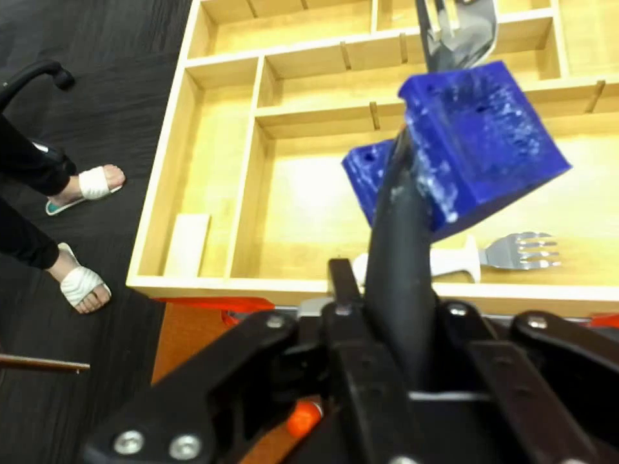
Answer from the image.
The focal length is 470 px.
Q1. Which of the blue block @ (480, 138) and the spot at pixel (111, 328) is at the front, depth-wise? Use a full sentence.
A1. Of the blue block @ (480, 138) and the spot at pixel (111, 328), the one in front from the camera's view is the blue block @ (480, 138).

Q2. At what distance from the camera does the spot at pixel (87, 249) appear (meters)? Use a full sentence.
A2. The range from the camera to the spot at pixel (87, 249) is 1.226 meters.

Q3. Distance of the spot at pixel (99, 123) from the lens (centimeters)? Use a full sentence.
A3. The estimated depth of the spot at pixel (99, 123) from the camera is 141.1 centimeters.

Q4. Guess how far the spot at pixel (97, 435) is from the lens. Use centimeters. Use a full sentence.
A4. The distance from the camera to the spot at pixel (97, 435) is 8.1 centimeters.

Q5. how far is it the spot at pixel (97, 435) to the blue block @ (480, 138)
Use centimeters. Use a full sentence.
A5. The Euclidean distance from the spot at pixel (97, 435) to the blue block @ (480, 138) measures 12.3 centimeters.

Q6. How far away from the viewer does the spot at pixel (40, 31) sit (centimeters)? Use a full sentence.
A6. The spot at pixel (40, 31) lies at roughly 168.4 centimeters from the camera.

